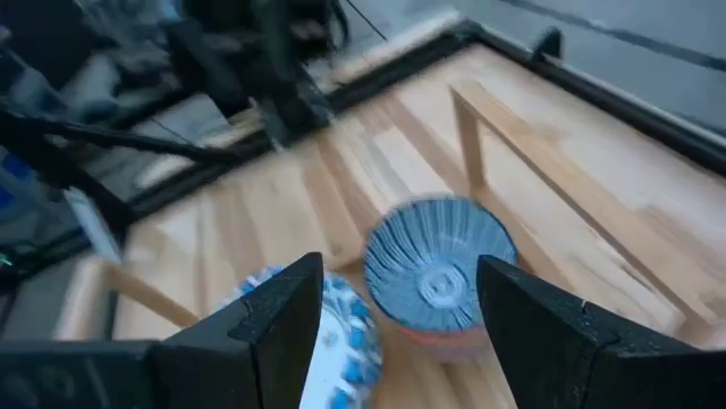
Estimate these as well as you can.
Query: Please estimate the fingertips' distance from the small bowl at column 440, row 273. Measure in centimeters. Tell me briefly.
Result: Measured from the fingertips, the small bowl at column 440, row 273 is 24.7cm away.
